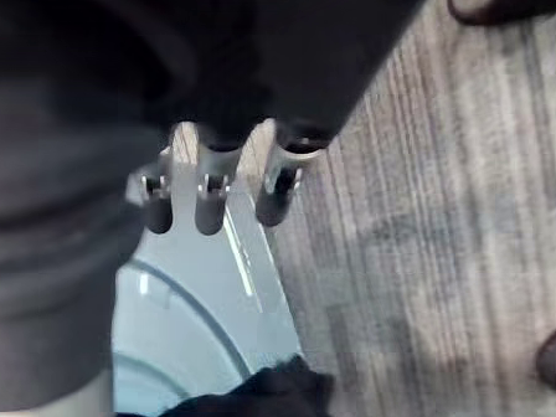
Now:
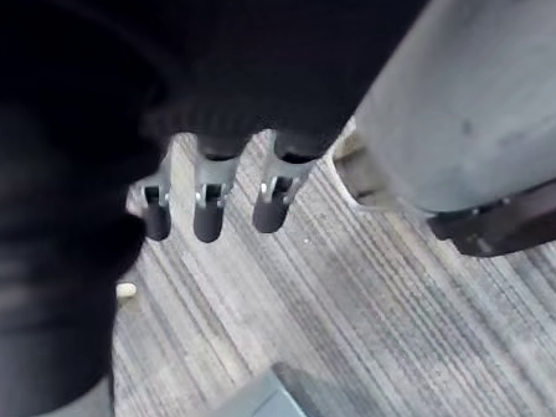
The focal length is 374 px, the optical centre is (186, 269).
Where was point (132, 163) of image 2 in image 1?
on the gripper
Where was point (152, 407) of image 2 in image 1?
hidden
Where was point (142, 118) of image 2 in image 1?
on the gripper
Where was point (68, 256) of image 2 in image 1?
on the gripper
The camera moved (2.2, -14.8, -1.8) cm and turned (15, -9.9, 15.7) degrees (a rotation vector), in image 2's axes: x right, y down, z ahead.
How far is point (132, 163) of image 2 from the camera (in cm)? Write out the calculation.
In image 1: it moves with the camera, so can't triangulate
Depth ~ 5.5 cm
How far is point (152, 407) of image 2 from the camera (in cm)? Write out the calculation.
In image 1: hidden, so can't triangulate
Depth ~ 65.8 cm
